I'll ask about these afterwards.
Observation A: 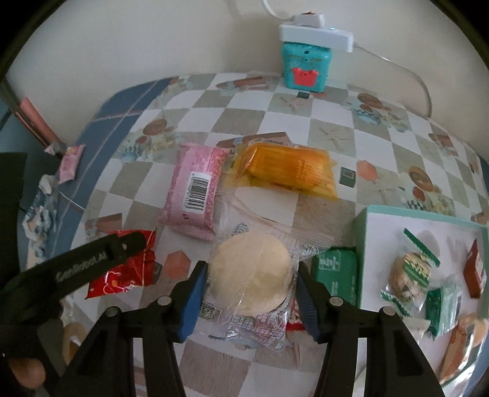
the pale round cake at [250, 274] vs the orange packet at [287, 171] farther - the orange packet
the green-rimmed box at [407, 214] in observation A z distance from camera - 0.145 m
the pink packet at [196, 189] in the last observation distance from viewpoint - 0.169 m
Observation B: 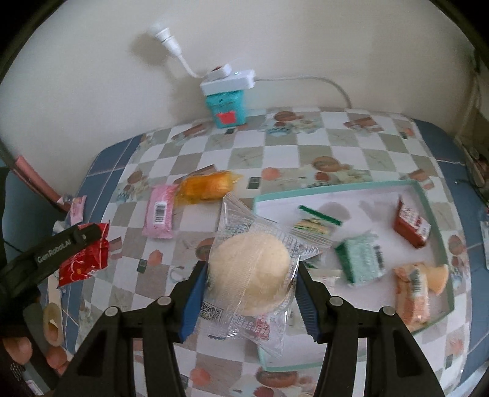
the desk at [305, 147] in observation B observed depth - 0.333 m
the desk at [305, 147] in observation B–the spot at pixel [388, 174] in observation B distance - 0.170 m
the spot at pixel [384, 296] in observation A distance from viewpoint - 0.130 m
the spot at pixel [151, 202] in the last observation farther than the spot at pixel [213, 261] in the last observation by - 0.187 m
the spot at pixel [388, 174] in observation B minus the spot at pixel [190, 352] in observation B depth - 0.069 m
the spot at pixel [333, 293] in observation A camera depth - 0.129 m
